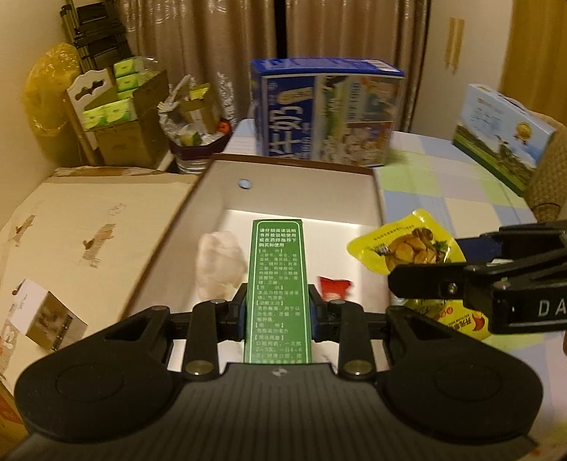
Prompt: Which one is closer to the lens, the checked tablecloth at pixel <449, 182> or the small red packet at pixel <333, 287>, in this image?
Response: small red packet

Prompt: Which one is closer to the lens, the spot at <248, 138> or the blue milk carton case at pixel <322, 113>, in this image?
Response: blue milk carton case at pixel <322, 113>

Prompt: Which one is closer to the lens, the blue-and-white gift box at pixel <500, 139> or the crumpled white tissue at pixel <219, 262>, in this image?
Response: crumpled white tissue

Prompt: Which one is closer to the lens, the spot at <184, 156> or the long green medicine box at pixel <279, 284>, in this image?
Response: long green medicine box at pixel <279, 284>

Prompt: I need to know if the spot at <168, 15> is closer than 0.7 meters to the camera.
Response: no

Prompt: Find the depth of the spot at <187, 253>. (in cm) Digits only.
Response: 33

